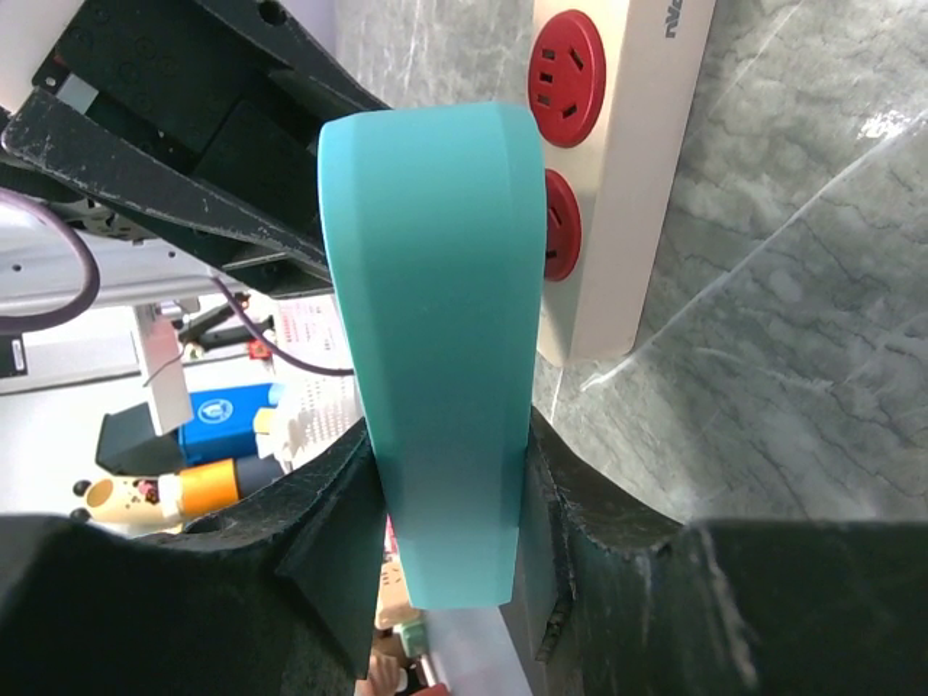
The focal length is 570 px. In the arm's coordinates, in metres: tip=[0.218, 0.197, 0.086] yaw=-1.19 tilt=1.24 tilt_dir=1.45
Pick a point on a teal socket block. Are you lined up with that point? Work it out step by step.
Teal socket block: at (432, 203)
Spot straight below the gripper: (701, 367)
Gap right in the picture: about 0.052 m (as if seen from straight overhead; perspective puts the point's pixel left of the landing spot)
Gap up in the picture: about 0.063 m
Picture right, in the arm's axes = (cos(yaw), sin(yaw)) = (cos(-1.19), sin(-1.19)) = (0.372, -0.928)
Picture up, in the arm's axes = (-sin(yaw), cos(yaw)) = (0.928, 0.372)
Move = gap right * picture right + gap up * picture up = 0.052 * (0.372, -0.928) + 0.063 * (0.928, 0.372) = (0.078, -0.025) m
Target = tip + move = (0.218, 0.197) + (0.078, -0.025) = (0.296, 0.172) m
Length of the move = sqrt(0.078^2 + (-0.025)^2) = 0.082 m
Lined up (within 0.02 m)? 0.082 >= 0.02, so no
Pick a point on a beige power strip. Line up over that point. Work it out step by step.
Beige power strip: at (619, 170)
Spot straight below the gripper: (701, 367)
Gap right in the picture: about -0.021 m
Gap up in the picture: about 0.058 m
Picture right, in the arm's axes = (cos(yaw), sin(yaw)) = (cos(-1.19), sin(-1.19)) = (0.372, -0.928)
Picture up, in the arm's axes = (-sin(yaw), cos(yaw)) = (0.928, 0.372)
Move = gap right * picture right + gap up * picture up = -0.021 * (0.372, -0.928) + 0.058 * (0.928, 0.372) = (0.046, 0.041) m
Target = tip + move = (0.218, 0.197) + (0.046, 0.041) = (0.264, 0.238) m
Length of the move = sqrt(0.046^2 + 0.041^2) = 0.062 m
Lined up before moving (within 0.02 m)? 0.062 >= 0.02, so no
